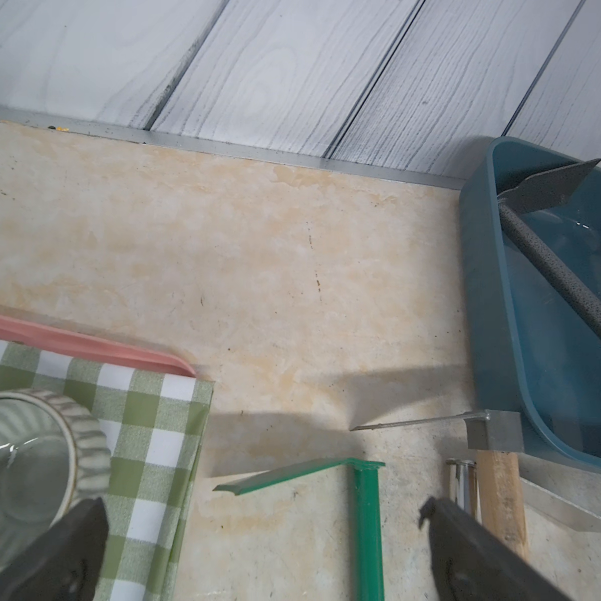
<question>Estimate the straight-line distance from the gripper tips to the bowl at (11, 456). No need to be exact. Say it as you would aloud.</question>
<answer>Twenty-three centimetres</answer>
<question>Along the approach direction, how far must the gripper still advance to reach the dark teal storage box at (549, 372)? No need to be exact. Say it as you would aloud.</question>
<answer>Twenty-four centimetres</answer>
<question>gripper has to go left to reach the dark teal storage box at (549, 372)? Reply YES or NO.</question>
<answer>NO</answer>
